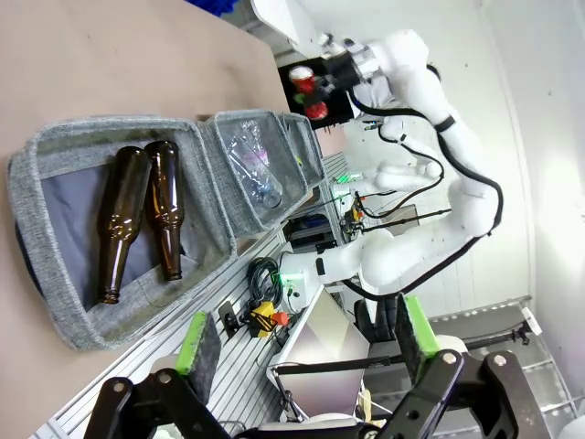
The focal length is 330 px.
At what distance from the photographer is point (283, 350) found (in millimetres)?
932

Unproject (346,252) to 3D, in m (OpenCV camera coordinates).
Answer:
(0.174, 0.091, 1.047)

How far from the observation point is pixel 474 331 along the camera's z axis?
11.185 feet

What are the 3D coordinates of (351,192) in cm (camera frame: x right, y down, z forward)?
(39.7, -21.6, 220.7)

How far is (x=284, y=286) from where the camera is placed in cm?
108.0

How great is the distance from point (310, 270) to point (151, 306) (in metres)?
0.716

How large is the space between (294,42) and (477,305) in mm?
3723

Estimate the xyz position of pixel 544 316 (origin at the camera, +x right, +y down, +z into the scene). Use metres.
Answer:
(3.000, 1.101, 3.015)

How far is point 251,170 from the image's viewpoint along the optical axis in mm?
773

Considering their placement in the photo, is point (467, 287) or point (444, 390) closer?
point (444, 390)

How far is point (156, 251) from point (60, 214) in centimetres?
16.4

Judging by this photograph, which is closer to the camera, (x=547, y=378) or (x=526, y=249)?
(x=547, y=378)

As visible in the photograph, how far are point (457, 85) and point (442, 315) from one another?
9.174 ft

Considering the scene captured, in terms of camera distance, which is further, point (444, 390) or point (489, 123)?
point (489, 123)

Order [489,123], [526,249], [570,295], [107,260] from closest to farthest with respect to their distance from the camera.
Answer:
1. [107,260]
2. [570,295]
3. [489,123]
4. [526,249]

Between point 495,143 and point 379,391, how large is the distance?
113.08 inches

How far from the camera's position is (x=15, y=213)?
0.233m

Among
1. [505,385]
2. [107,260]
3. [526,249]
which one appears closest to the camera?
[505,385]

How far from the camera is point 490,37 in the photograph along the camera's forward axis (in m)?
2.542

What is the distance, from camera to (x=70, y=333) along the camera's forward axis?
0.878 ft

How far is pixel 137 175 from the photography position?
37.1 centimetres

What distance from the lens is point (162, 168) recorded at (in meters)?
0.414

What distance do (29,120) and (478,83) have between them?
141.11 inches
